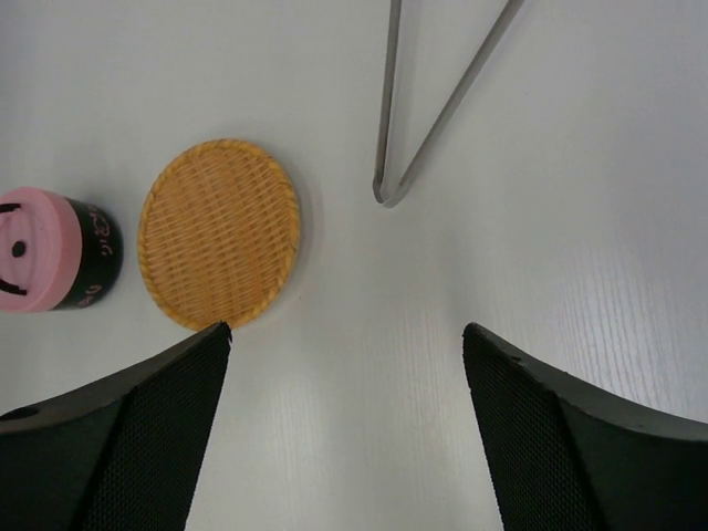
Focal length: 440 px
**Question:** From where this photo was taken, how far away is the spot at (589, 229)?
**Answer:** About 12.1 inches.

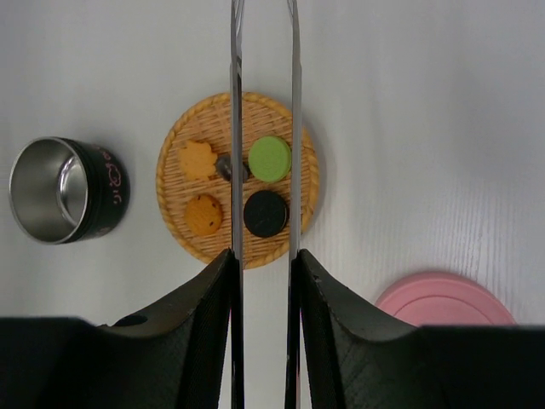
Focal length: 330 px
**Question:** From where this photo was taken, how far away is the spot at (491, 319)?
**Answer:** About 10.5 inches.

